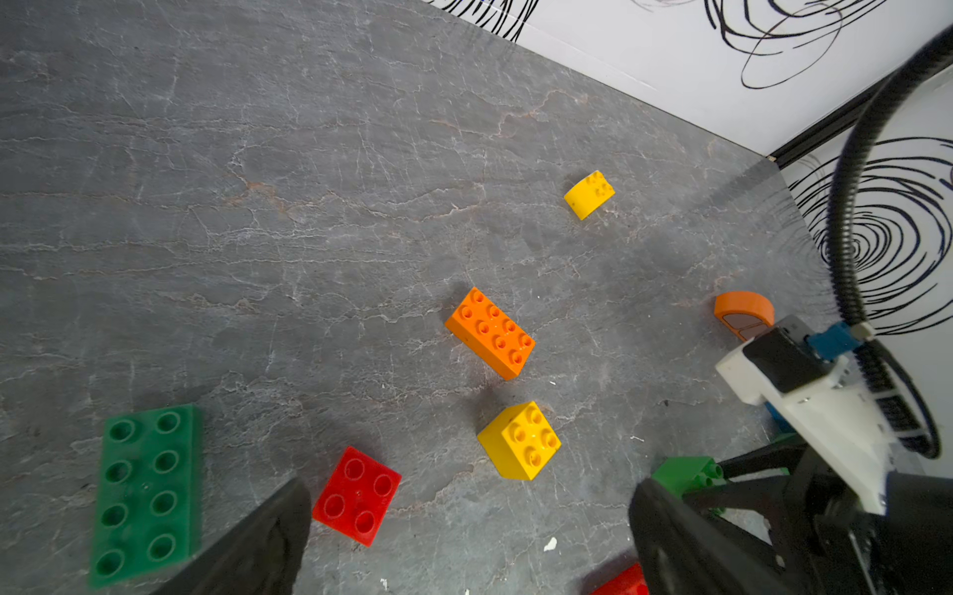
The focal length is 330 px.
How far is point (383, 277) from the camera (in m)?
0.245
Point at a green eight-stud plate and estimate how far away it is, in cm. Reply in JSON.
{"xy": [147, 489], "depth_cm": 14.5}
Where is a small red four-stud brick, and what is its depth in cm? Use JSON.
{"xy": [358, 494], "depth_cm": 15.8}
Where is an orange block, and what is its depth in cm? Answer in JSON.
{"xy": [490, 333], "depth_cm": 24.2}
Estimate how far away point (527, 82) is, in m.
0.409
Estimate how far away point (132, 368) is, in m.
0.173
